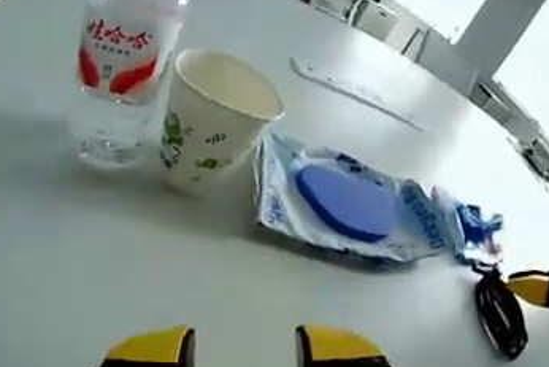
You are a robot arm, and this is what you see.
Edge to edge, how wide is the paper cup @ <221, 105>?
A: 0.094 m
B: 0.033 m
C: 0.019 m
D: 0.056 m
D: 0.056 m
Give the true size of the paper cup @ <221, 105> along its longest axis.
A: 0.041 m
B: 0.087 m
C: 0.182 m
D: 0.382 m
B: 0.087 m
distance the blue disc @ <354, 207> and the paper cup @ <221, 105>
A: 0.077 m
B: 0.336 m
C: 0.161 m
C: 0.161 m
Do you think the paper cup @ <221, 105> or the blue disc @ <354, 207> is closer to the camera?
A: the blue disc
B: the paper cup
B: the paper cup
